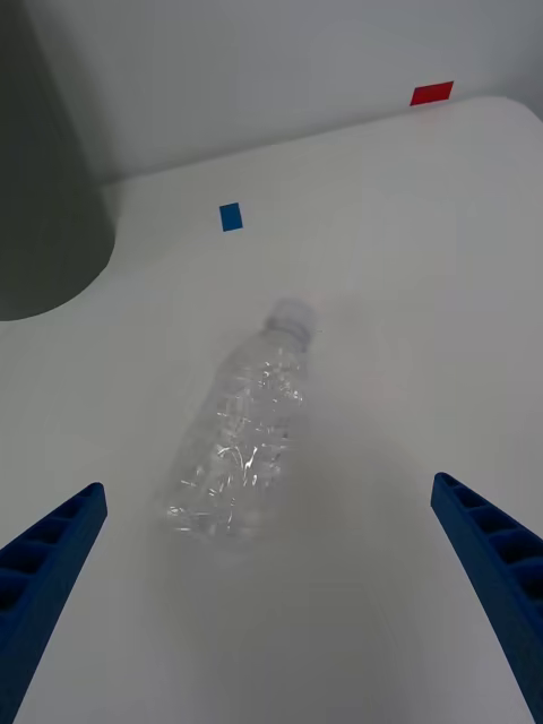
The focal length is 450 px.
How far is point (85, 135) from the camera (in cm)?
43.7
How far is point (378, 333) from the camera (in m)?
0.330
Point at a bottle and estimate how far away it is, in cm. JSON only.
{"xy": [234, 466], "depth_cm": 28.7}
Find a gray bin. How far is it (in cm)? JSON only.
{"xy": [53, 230], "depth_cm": 33.6}
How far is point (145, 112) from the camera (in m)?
0.431
